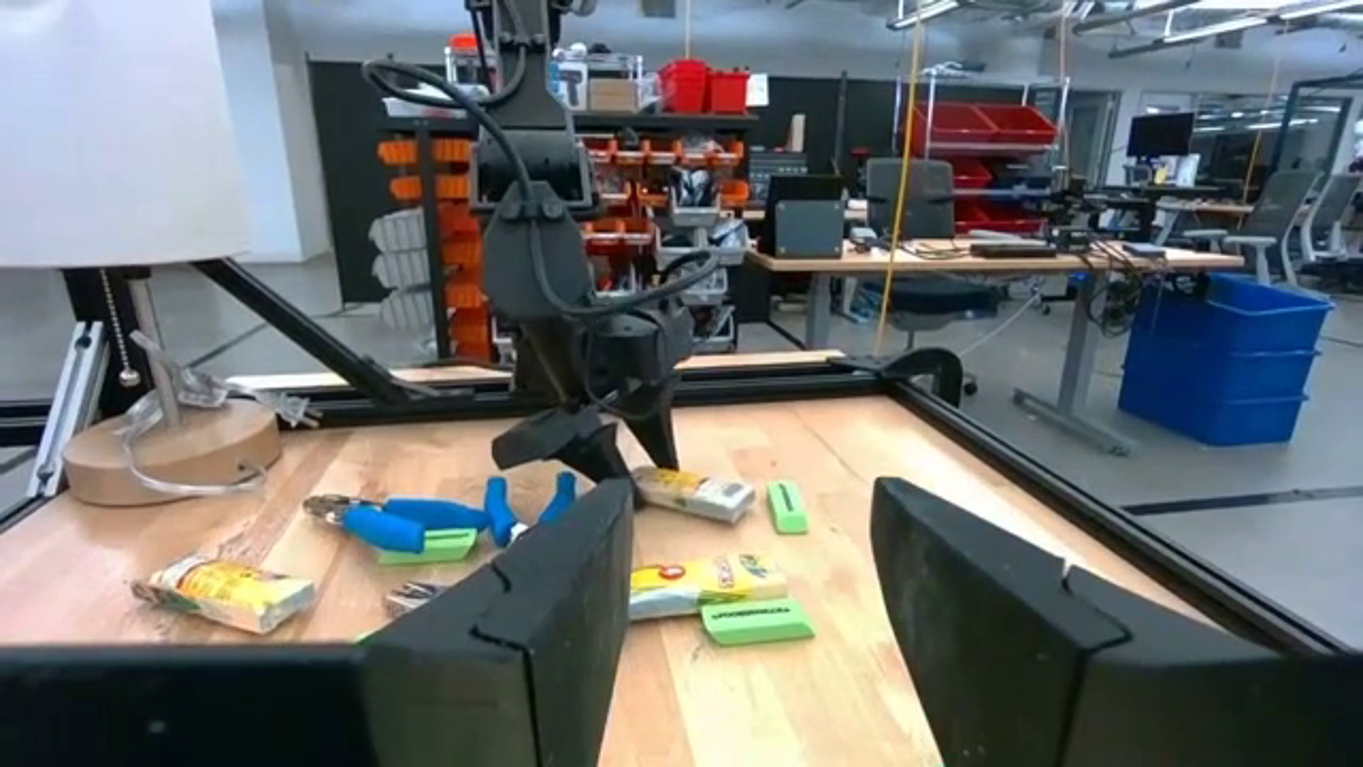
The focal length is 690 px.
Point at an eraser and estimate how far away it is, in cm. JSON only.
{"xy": [746, 621], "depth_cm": 35.8}
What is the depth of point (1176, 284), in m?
2.80
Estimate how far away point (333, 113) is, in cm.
414.5
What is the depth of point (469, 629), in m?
0.06
